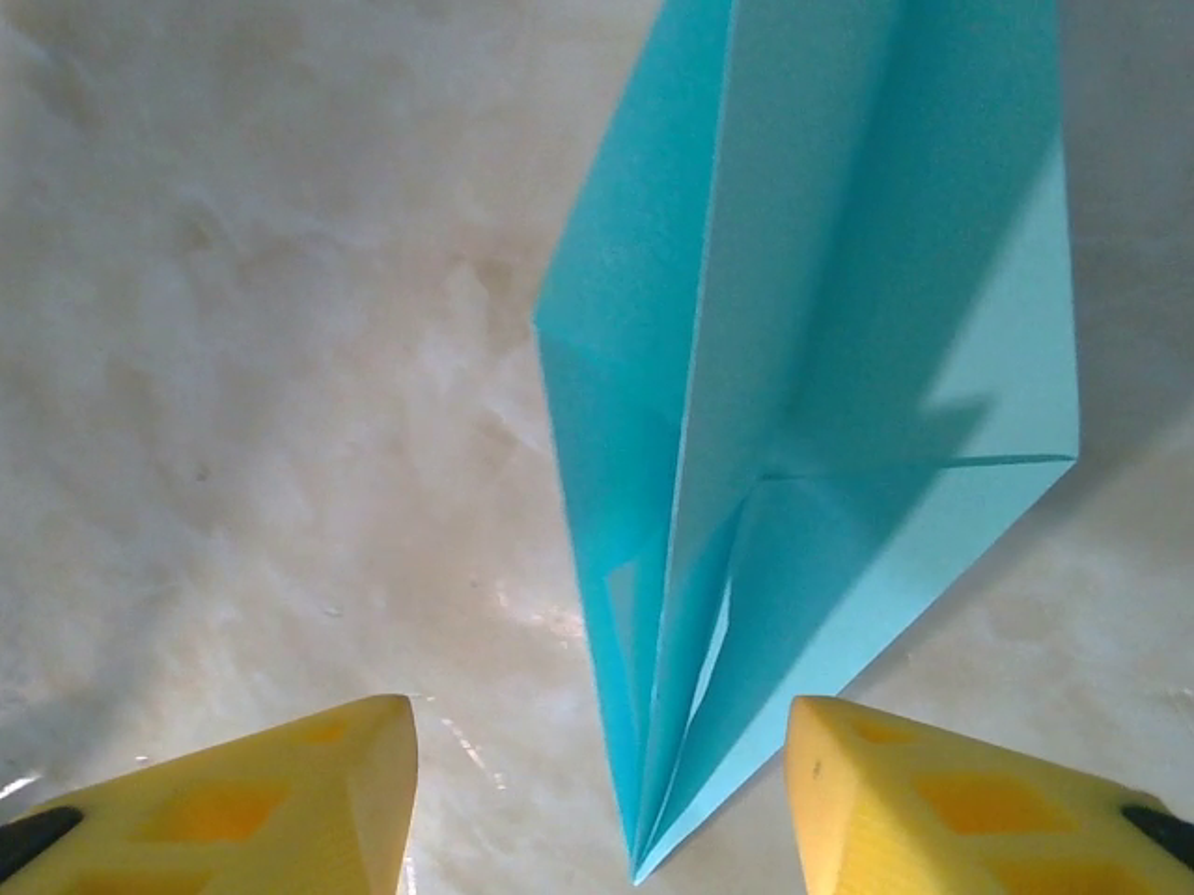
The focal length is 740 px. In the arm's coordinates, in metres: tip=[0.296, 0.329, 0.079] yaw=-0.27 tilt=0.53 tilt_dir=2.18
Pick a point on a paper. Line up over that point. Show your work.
Paper: at (806, 316)
Where the gripper would land: (710, 611)
Offset right in the image ≈ 0.016 m
Offset up in the image ≈ 0.055 m
Image right, in the arm's axes = (cos(yaw), sin(yaw)) = (cos(-0.27), sin(-0.27)) = (0.964, -0.267)
Image up, in the arm's axes = (-sin(yaw), cos(yaw)) = (0.267, 0.964)
Move = offset right · image right + offset up · image up = 0.016 · (0.964, -0.267) + 0.055 · (0.267, 0.964) = (0.030, 0.049) m
Target = tip + move = (0.296, 0.329) + (0.030, 0.049) = (0.326, 0.378) m
Distance to move = √(0.030² + 0.049²) = 0.057 m
Lined up already (within 0.02 m)? 0.057 ≥ 0.02, so no
